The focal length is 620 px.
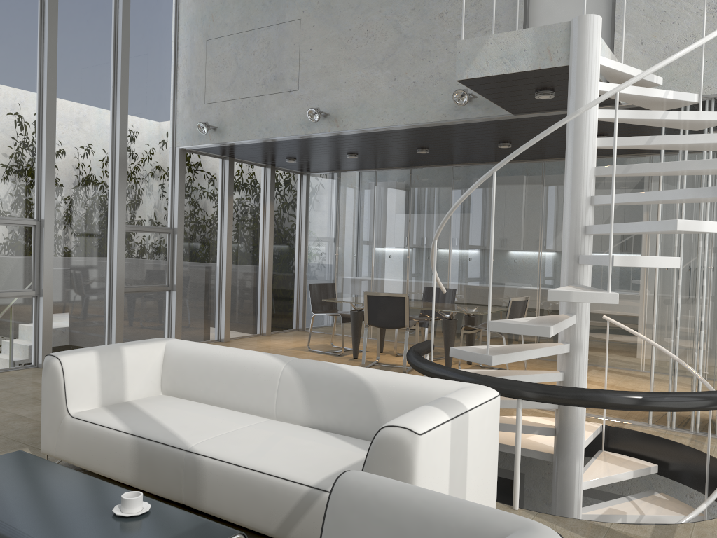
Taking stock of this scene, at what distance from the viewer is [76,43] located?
7093 mm

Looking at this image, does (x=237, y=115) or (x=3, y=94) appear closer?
(x=3, y=94)

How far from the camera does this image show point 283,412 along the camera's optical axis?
3627 millimetres

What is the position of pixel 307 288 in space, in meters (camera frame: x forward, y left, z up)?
(10.59, 0.87, -0.33)

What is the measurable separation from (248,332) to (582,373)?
6.36 metres

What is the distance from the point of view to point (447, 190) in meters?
9.15

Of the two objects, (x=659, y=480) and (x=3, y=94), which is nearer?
(x=659, y=480)

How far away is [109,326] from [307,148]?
3313 mm

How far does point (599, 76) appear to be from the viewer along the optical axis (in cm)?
418

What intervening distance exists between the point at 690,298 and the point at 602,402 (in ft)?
9.09

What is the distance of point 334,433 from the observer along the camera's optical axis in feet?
11.1

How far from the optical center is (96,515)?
2253mm

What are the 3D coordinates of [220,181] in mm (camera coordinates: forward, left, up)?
(9042, 2014, 1280)

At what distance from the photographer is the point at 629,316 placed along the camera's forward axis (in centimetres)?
779

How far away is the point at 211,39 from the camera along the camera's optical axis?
791cm

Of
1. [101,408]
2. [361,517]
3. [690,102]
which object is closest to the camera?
[361,517]

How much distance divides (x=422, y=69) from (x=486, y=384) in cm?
387

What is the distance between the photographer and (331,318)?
33.7 ft

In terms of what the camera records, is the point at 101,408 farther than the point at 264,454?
Yes

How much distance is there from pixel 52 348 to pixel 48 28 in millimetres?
3504

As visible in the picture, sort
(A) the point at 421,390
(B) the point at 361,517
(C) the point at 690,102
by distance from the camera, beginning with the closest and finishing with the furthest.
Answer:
(B) the point at 361,517
(A) the point at 421,390
(C) the point at 690,102

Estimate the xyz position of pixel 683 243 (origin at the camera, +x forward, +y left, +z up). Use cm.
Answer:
(503, -263, 21)

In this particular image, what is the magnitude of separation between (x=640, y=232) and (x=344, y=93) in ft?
13.2
